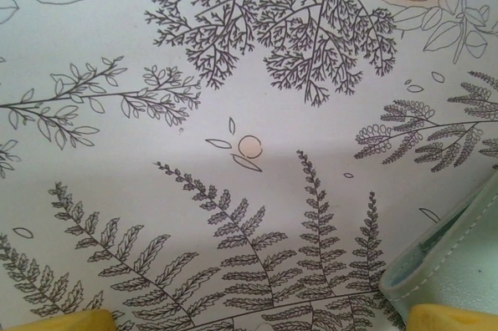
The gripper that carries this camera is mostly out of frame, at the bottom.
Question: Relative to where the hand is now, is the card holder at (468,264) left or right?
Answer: right

